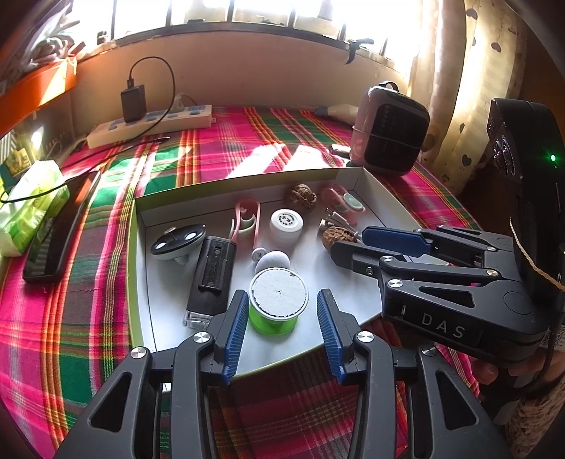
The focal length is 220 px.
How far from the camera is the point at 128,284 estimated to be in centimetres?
10.1

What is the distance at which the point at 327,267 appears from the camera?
177 mm

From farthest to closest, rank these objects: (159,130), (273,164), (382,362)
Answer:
(159,130) > (273,164) > (382,362)

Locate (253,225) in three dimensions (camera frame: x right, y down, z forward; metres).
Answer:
(-0.023, -0.011, 0.173)

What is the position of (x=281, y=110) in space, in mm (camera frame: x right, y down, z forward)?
(-2, -306, 452)

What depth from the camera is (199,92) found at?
38.4 cm

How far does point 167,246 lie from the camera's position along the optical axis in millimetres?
138

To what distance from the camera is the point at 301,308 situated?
0.114 metres

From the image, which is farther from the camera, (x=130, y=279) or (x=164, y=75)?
(x=164, y=75)

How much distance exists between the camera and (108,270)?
0.138 m

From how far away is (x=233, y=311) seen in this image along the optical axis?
0.097 metres

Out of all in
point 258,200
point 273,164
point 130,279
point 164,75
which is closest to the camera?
point 130,279

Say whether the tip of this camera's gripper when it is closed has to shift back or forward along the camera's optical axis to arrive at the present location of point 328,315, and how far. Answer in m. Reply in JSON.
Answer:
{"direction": "back", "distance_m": 0.036}

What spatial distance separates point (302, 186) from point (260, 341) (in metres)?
0.137

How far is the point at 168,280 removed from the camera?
0.144 m

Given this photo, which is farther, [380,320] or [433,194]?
[433,194]

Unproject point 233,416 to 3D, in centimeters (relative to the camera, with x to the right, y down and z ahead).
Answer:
(-2.9, 10.5, 9.6)

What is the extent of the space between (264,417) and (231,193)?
0.578 ft

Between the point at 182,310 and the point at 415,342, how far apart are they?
183mm

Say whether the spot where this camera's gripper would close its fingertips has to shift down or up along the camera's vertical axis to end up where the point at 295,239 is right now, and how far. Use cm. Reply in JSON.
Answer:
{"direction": "up", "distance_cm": 3.5}

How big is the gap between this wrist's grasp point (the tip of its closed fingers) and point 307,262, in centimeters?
5.3

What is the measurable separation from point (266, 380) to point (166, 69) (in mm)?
558

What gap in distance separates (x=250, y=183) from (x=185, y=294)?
10.9 centimetres

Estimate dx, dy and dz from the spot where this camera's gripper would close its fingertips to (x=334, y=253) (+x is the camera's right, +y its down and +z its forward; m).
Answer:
(0.037, -0.025, 0.020)

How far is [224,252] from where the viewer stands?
0.482 ft

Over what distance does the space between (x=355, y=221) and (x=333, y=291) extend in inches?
3.33
